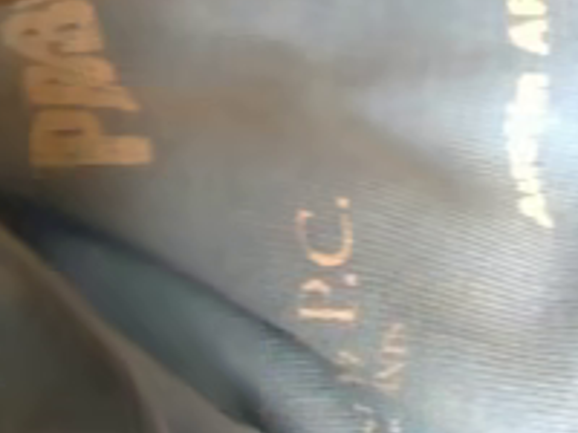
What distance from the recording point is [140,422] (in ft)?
0.30

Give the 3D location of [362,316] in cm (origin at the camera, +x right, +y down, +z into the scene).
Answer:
(0.8, 1.1, 11.0)

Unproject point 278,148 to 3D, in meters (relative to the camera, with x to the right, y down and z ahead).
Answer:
(-0.002, -0.008, 0.108)

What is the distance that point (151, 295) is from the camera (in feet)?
0.35

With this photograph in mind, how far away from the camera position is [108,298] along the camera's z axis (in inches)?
4.17

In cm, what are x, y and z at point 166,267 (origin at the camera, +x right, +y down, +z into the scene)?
(-1.4, 0.6, 10.4)

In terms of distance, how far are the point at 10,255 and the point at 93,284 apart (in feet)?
0.05

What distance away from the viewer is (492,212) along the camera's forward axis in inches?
4.89

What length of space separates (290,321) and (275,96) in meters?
0.03

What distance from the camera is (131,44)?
11.4cm

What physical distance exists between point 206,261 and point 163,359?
0.01m

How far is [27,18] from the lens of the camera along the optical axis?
0.371ft

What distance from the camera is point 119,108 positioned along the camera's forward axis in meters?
0.10

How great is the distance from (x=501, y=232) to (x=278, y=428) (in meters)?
0.04

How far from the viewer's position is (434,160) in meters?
0.12

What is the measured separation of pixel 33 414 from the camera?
0.289 ft
